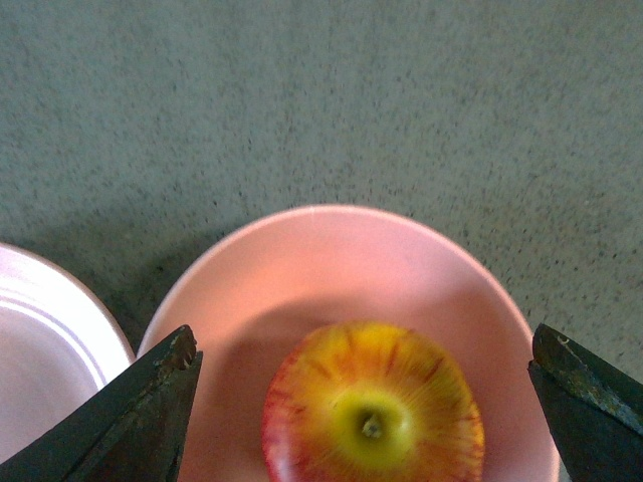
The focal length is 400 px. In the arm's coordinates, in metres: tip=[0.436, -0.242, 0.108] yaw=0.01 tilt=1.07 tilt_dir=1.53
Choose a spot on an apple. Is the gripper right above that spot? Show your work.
Apple: pixel (374, 416)
Where the gripper would land: (342, 354)
Offset right in the image ≈ 0.009 m
Offset up in the image ≈ -0.017 m
Image right, in the arm's axes = (cos(yaw), sin(yaw)) = (cos(0.01), sin(0.01)) = (1.000, 0.010)
Image up, in the arm's axes = (-sin(yaw), cos(yaw)) = (-0.010, 1.000)
Move = offset right × image right + offset up × image up = 0.009 × (1.000, 0.010) + (-0.017) × (-0.010, 1.000) = (0.009, -0.017) m
New position = tip + move = (0.436, -0.242) + (0.009, -0.017) = (0.445, -0.259) m
Distance to move = √(0.009² + (-0.017)²) = 0.019 m
Lined up (within 0.02 m)? 0.019 < 0.02, so yes
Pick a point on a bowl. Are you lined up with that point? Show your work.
Bowl: pixel (332, 252)
Where the gripper would land: (342, 354)
Offset right in the image ≈ -0.001 m
Offset up in the image ≈ 0.047 m
Image right, in the arm's axes = (cos(yaw), sin(yaw)) = (cos(0.01), sin(0.01)) = (1.000, 0.010)
Image up, in the arm's axes = (-sin(yaw), cos(yaw)) = (-0.010, 1.000)
Move = offset right × image right + offset up × image up = -0.001 × (1.000, 0.010) + 0.047 × (-0.010, 1.000) = (-0.001, 0.047) m
New position = tip + move = (0.436, -0.242) + (-0.001, 0.047) = (0.435, -0.195) m
Distance to move = √((-0.001)² + 0.047²) = 0.047 m
Lined up (within 0.02 m)? 0.047 ≥ 0.02, so no
